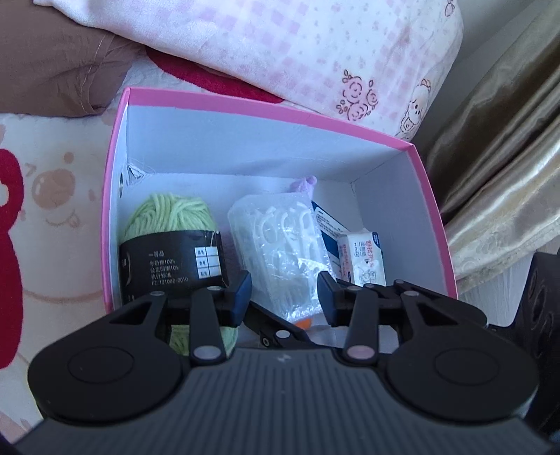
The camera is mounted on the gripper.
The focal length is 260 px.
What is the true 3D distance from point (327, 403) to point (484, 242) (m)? 0.589 m
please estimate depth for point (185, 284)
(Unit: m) 0.136 m
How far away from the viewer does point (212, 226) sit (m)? 0.163 m
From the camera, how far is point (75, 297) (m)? 0.151 m
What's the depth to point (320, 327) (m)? 0.223 m
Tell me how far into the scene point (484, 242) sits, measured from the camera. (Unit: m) 0.444 m
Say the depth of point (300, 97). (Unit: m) 0.327 m
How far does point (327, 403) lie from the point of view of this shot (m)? 0.044 m
